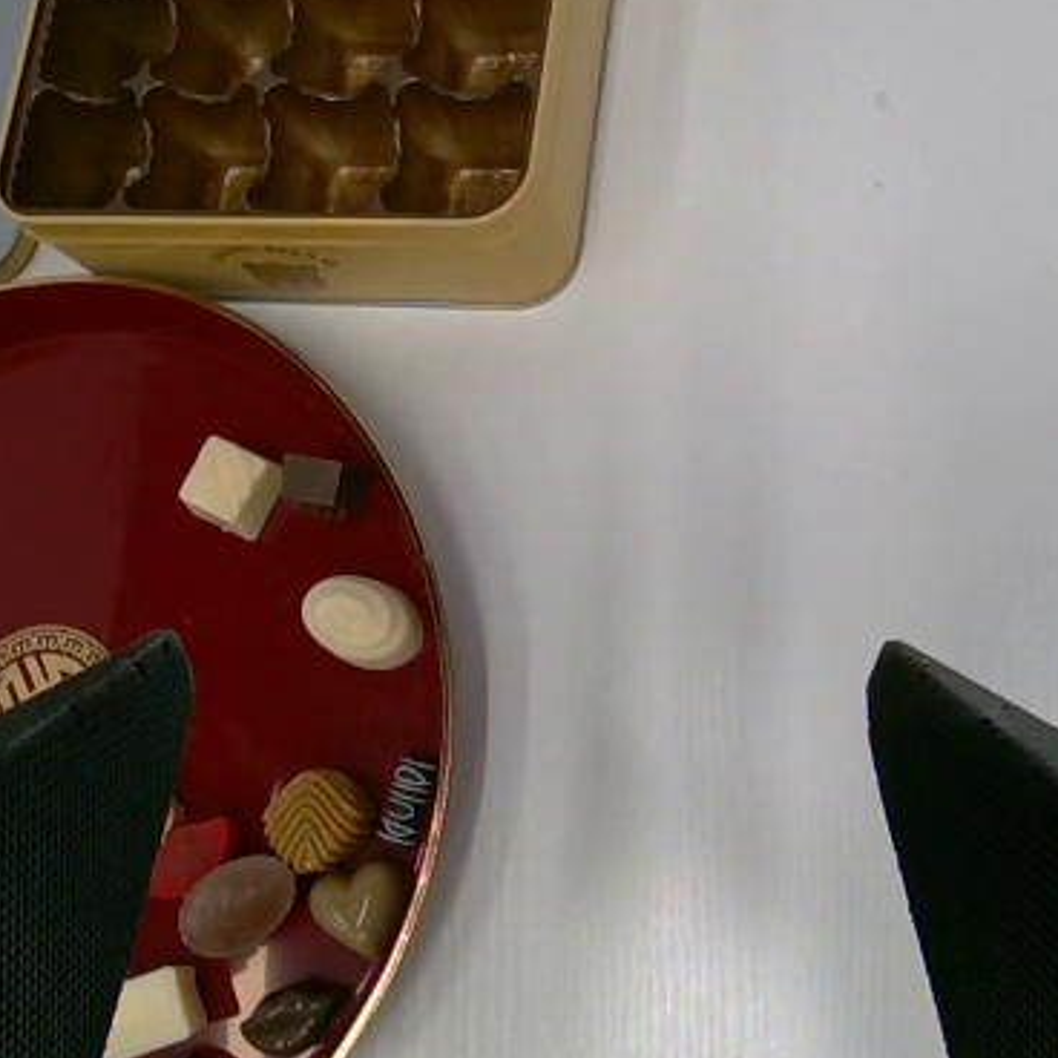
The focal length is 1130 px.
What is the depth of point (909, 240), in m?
0.340
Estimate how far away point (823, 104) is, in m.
0.356
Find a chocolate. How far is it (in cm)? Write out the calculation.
Position in the image: (294, 1019)
Edge pixels: (260, 1050), (329, 981)
Size in pixels = sqrt((329 - 260)^2 + (1050 - 981)^2) = 98 px
True size: about 2.7 cm
Distance from the camera = focal length * true size / size in pixels = 1130 * 2.7 / 98 = 31.1 cm
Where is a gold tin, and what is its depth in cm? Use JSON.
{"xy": [314, 64], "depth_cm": 37.5}
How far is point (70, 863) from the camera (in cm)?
11.2
